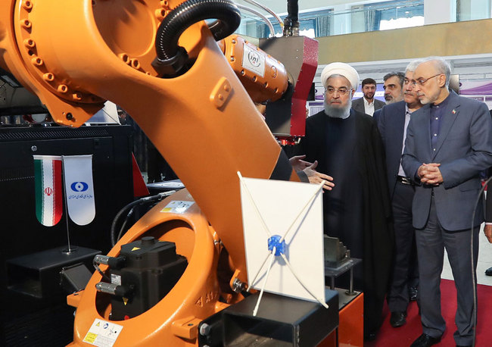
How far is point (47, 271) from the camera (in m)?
1.792
